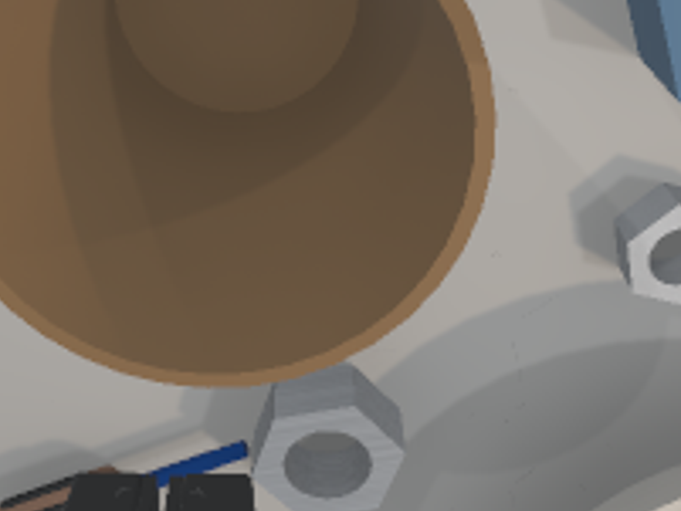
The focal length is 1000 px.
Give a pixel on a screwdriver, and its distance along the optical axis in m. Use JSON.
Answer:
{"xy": [42, 505], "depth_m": 0.289}

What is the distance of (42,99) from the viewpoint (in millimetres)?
189

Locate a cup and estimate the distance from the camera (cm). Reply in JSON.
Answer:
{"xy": [201, 109], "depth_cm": 24.1}

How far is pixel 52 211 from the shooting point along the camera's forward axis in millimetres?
181

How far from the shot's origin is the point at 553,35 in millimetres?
242

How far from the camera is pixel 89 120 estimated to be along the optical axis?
206mm

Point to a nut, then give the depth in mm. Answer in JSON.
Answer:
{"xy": [340, 468], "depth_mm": 294}

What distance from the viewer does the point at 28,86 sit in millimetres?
183

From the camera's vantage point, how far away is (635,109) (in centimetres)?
25.2
